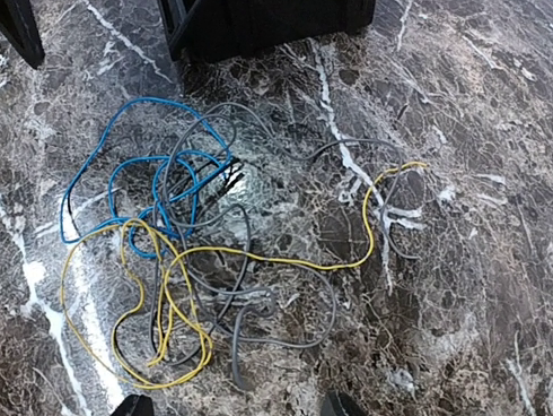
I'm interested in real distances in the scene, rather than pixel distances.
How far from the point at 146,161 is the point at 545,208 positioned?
0.286 m

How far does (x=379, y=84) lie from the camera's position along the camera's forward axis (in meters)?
0.277

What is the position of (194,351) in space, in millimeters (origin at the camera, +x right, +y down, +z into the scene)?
(-44, 79, 202)

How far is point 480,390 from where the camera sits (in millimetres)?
189

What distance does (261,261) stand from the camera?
0.737 ft

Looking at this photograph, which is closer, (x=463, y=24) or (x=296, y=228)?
(x=296, y=228)

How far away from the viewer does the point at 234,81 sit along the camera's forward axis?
28.2 cm

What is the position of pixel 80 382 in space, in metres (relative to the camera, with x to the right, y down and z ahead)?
(-0.115, 0.105, 0.194)

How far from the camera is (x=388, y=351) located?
0.202m

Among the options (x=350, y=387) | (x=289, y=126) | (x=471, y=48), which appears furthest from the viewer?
(x=471, y=48)

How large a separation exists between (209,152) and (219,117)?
30mm

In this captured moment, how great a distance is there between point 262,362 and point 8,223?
8.20 inches

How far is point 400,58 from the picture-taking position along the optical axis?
0.289 m

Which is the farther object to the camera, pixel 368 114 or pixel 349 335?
pixel 368 114

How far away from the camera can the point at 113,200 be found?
243mm

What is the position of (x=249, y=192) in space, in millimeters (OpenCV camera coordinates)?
(-17, -10, 243)

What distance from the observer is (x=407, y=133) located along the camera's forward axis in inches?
10.18

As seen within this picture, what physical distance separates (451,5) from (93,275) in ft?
1.283

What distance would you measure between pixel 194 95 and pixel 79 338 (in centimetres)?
18.9

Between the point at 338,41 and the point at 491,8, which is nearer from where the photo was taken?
the point at 338,41

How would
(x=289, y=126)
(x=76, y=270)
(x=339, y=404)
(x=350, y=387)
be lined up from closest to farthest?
(x=339, y=404) → (x=350, y=387) → (x=76, y=270) → (x=289, y=126)

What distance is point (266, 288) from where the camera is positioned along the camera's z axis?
0.714ft

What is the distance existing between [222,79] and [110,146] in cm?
9.9
